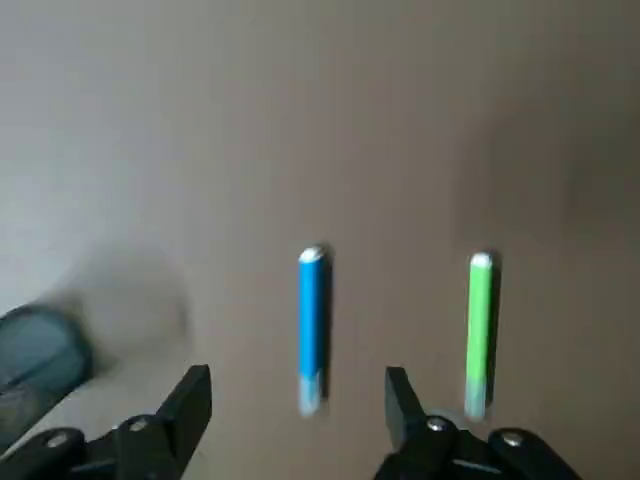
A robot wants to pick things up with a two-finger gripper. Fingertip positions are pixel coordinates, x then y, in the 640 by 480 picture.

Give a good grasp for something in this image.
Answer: [[453, 324], [500, 321]]

